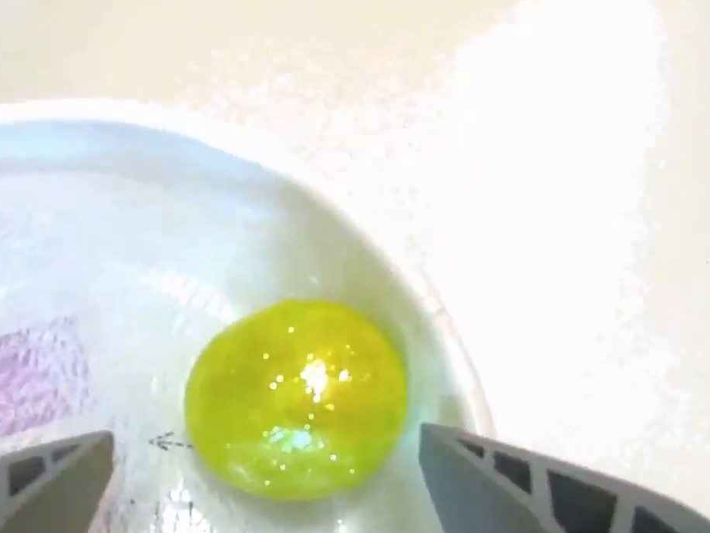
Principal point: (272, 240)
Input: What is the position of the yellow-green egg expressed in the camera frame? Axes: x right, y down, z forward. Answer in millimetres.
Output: (4, 27, 121)
